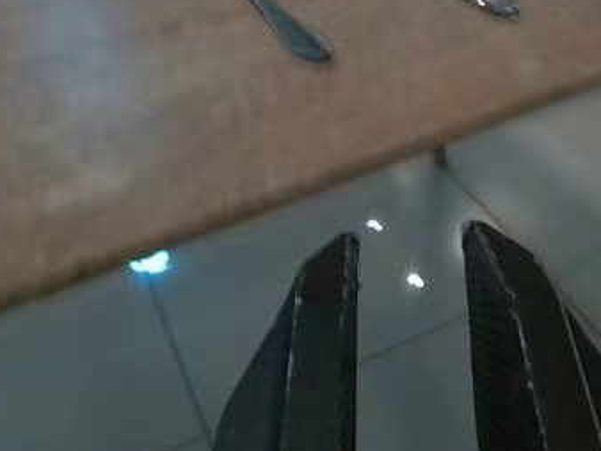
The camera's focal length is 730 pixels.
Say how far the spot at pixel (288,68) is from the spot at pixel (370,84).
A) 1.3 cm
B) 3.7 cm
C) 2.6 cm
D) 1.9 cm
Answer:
B
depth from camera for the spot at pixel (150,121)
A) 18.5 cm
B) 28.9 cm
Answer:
B
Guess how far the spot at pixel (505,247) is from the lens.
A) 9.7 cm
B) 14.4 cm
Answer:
A
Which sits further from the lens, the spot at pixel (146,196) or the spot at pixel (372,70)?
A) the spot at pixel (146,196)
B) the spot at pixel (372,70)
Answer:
B
